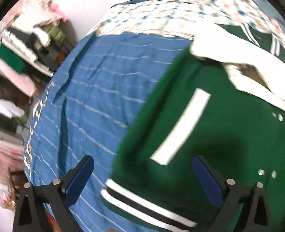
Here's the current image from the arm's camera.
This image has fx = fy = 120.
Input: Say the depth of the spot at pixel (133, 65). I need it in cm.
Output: 31.7 cm.
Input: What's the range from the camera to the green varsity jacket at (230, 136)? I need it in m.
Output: 0.171 m.
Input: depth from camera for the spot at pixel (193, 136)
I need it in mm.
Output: 194 mm.
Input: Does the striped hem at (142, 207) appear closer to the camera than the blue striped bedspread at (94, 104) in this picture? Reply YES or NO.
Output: YES.
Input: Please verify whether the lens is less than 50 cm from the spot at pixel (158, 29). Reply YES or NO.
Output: YES.
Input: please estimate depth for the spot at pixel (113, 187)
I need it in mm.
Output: 184 mm.
